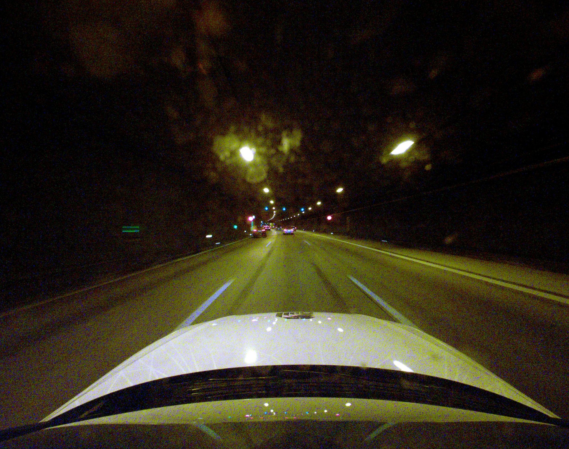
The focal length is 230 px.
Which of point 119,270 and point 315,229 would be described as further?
point 315,229

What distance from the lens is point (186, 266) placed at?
9137 millimetres

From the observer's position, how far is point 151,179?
11.8 metres

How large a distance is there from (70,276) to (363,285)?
8236 mm

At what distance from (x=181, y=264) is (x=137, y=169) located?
192 inches

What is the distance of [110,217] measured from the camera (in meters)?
9.08

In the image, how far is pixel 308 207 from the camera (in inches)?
1704

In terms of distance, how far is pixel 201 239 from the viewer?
61.5 feet

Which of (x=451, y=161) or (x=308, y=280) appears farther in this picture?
(x=451, y=161)

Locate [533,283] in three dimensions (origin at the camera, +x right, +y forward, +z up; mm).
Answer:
(6246, 5578, -1462)

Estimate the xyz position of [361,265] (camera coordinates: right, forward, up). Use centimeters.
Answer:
(292, 867, -153)

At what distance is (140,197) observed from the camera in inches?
430

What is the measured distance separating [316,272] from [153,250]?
9034mm

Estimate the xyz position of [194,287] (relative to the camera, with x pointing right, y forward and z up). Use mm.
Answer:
(-2267, 5903, -1574)

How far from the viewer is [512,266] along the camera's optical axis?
26.0 feet

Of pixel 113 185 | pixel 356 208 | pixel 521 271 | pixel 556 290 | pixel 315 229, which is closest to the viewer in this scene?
pixel 556 290

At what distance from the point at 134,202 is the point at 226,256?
472 cm

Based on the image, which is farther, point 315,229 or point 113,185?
point 315,229

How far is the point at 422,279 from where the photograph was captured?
6221 millimetres

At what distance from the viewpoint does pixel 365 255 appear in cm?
1157

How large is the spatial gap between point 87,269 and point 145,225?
3792 mm

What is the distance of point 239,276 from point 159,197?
26.7 feet

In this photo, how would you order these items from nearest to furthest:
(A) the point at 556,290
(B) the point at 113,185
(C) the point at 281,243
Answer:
(A) the point at 556,290 → (B) the point at 113,185 → (C) the point at 281,243
